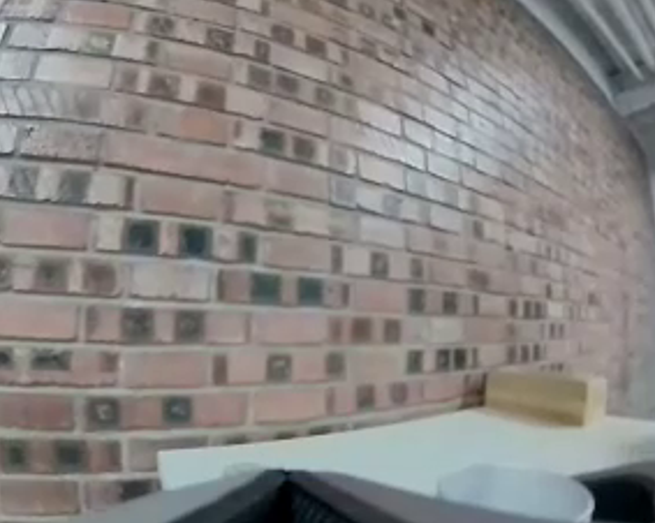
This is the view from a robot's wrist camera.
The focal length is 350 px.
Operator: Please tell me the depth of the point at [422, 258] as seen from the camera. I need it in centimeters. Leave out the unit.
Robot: 67
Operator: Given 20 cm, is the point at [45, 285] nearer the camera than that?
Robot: No
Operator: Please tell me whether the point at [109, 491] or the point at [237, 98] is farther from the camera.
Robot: point at [237, 98]
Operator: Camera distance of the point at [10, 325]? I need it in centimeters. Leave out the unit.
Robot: 30
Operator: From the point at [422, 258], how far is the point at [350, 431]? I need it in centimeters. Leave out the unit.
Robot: 35
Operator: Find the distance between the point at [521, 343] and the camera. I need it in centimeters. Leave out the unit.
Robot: 83
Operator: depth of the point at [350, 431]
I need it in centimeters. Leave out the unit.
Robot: 52
